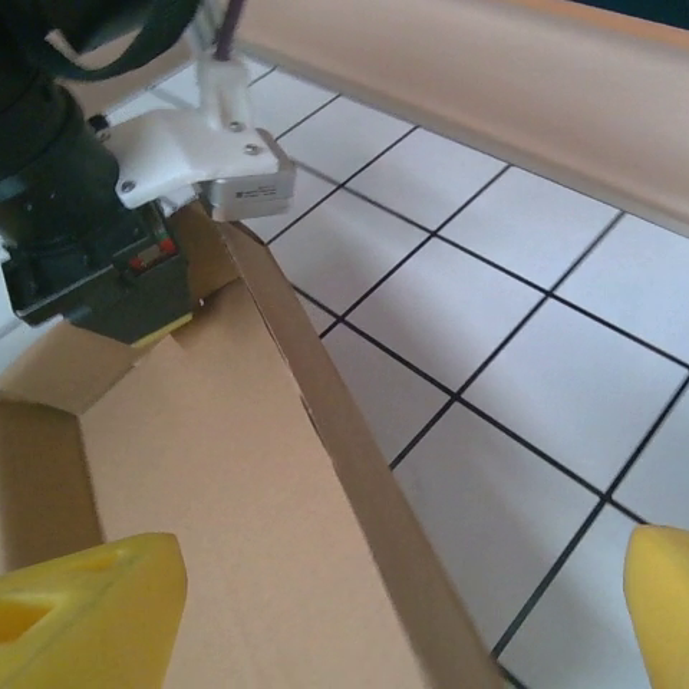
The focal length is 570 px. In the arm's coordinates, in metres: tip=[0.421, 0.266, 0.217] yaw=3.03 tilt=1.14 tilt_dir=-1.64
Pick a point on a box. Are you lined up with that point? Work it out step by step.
Box: pixel (226, 438)
Where the gripper would land, going straight down: (436, 673)
Error right in the picture ≈ -0.102 m
Error up in the picture ≈ 0.114 m
Picture right, in the arm's axes = (cos(yaw), sin(yaw)) = (cos(3.03), sin(3.03)) = (-0.994, 0.111)
Picture up, in the arm's axes = (-sin(yaw), cos(yaw)) = (-0.111, -0.994)
Move = error right * picture right + error up * picture up = -0.102 * (-0.994, 0.111) + 0.114 * (-0.111, -0.994) = (0.089, -0.125) m
Target = tip + move = (0.421, 0.266) + (0.089, -0.125) = (0.510, 0.141) m
Distance to move = sqrt(0.089^2 + (-0.125)^2) = 0.153 m
Lined up (within 0.02 m)? 0.153 >= 0.02, so no
